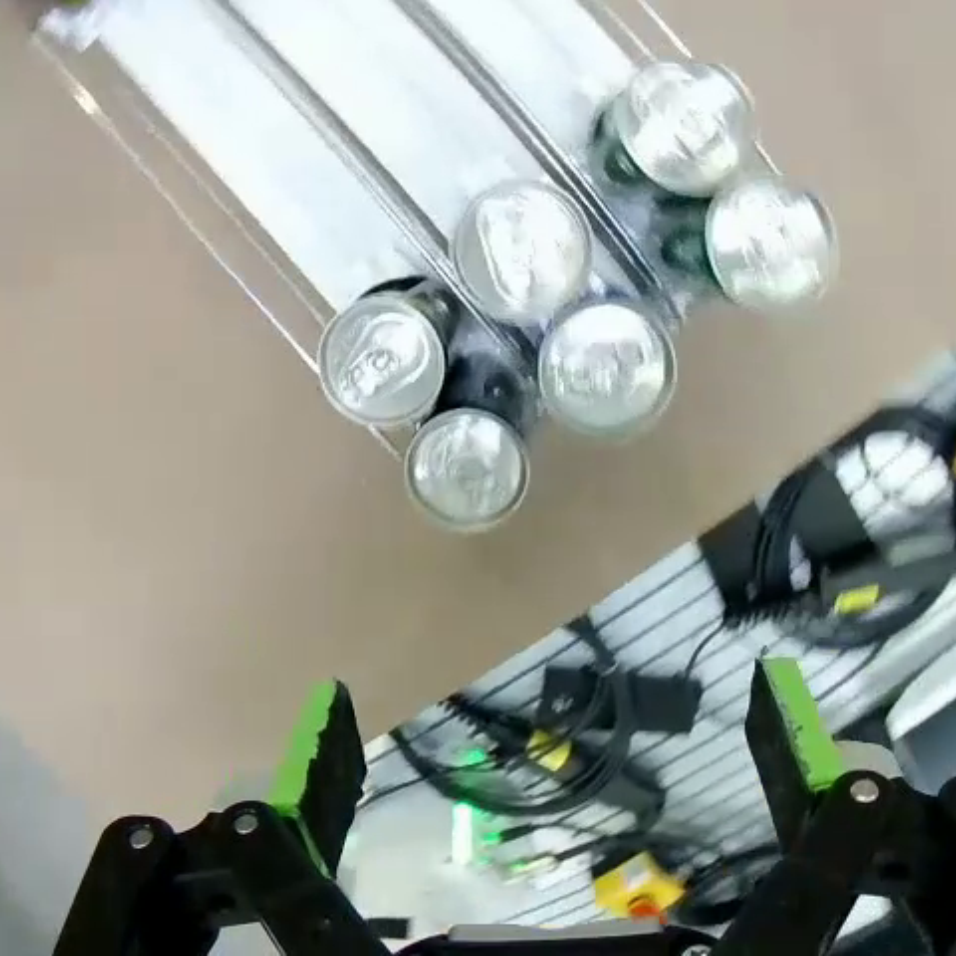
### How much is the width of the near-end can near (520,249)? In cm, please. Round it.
I'd estimate 5 centimeters.

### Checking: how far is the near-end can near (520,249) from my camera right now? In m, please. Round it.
Its depth is about 0.25 meters.

